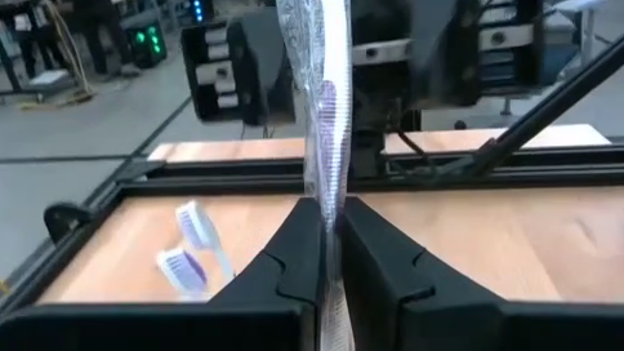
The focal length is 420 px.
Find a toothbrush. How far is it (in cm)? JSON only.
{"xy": [178, 265], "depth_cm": 21.9}
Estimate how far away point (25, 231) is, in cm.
207.8
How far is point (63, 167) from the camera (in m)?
2.69
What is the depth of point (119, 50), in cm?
438.7
